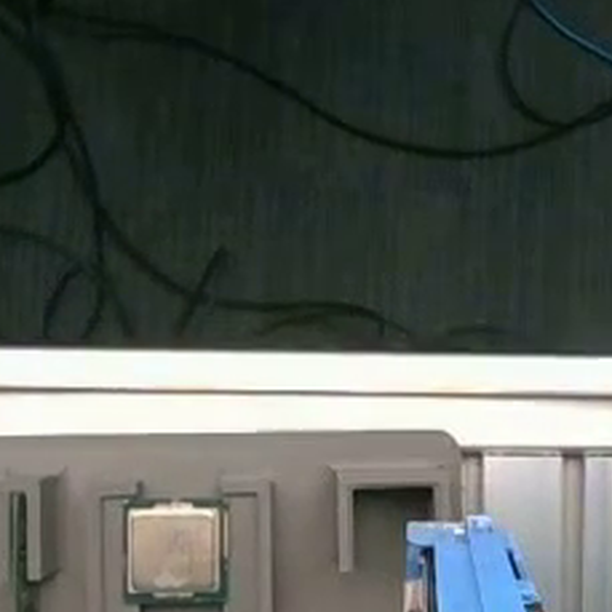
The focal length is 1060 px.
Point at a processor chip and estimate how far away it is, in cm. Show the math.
Position in the image: (175, 538)
Edges: (176, 501), (176, 602)
Span in the image = 602 - 501 = 101 px
Physical span: about 3.6 cm
Distance from the camera = focal length * physical span / span in the image = 1060 * 3.6 / 101 = 37.8 cm
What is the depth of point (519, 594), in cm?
16.8
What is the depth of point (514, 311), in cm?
125.3
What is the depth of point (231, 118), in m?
1.226
